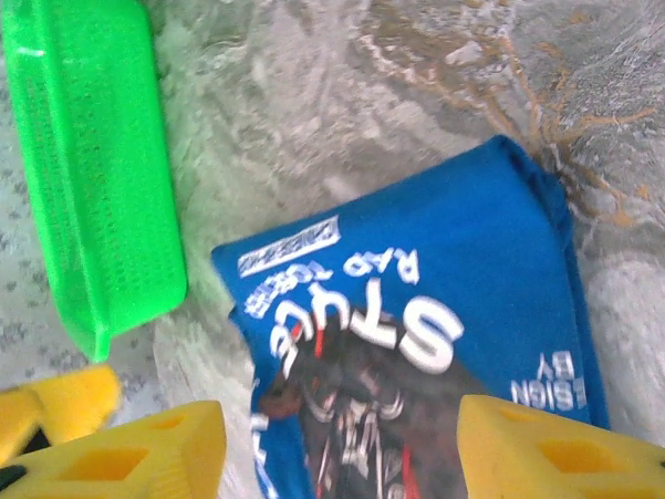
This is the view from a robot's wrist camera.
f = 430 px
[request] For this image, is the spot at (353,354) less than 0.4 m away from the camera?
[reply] yes
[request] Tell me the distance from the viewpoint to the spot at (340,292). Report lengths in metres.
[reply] 0.219 m
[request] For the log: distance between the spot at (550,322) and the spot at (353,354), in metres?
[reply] 0.098 m
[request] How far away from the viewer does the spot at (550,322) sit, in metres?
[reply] 0.147 m
